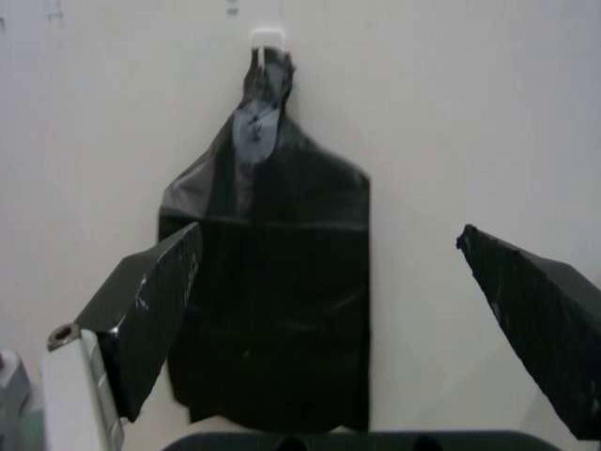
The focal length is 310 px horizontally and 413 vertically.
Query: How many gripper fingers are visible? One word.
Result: Two
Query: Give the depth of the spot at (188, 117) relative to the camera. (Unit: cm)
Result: 46.4 centimeters
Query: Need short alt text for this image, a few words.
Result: Black bag hanging between gripper fingers
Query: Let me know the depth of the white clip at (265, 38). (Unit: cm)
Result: 43.1 centimeters
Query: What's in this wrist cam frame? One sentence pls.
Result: A black plastic bag hangs from a small white hook or clip on a pale surface, with the gripper's black-covered fingers on either side.
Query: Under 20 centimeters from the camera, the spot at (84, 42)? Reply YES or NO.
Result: NO
